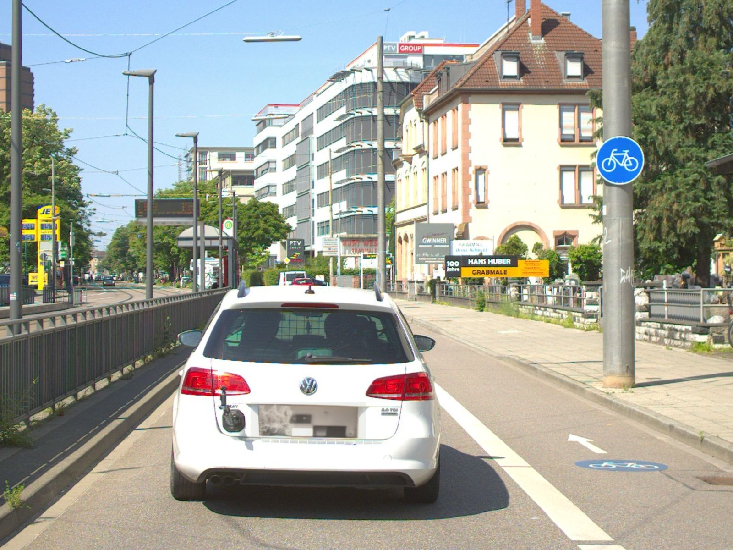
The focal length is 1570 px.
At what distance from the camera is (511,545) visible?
9.43 metres

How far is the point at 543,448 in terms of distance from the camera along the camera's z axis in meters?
14.7

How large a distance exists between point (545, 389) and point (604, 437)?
6.80m

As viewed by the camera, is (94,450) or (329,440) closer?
(329,440)

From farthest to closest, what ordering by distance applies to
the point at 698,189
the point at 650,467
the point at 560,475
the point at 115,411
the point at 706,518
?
1. the point at 698,189
2. the point at 115,411
3. the point at 650,467
4. the point at 560,475
5. the point at 706,518

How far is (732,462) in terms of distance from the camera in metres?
13.5

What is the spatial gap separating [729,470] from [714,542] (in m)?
4.15

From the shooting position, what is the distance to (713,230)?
44342 mm

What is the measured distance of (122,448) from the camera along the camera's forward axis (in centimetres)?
1366

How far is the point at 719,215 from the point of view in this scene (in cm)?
4483

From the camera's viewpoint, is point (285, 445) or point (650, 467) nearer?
point (285, 445)

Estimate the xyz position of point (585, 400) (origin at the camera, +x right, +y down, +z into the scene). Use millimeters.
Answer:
(2883, 1645, 20753)

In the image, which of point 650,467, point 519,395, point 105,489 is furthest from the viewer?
point 519,395

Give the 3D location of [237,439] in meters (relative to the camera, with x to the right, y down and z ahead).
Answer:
(-0.74, 0.94, 9.06)

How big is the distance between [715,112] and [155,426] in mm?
31611

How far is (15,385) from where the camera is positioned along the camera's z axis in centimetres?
1258

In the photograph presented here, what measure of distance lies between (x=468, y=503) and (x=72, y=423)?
516cm

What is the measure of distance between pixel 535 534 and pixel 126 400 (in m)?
8.65

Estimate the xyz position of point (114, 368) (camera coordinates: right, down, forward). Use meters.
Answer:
(-2.98, 1.09, 18.55)

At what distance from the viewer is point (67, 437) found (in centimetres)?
1385

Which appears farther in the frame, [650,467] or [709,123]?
[709,123]

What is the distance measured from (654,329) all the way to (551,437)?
631 inches

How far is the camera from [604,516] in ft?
34.5
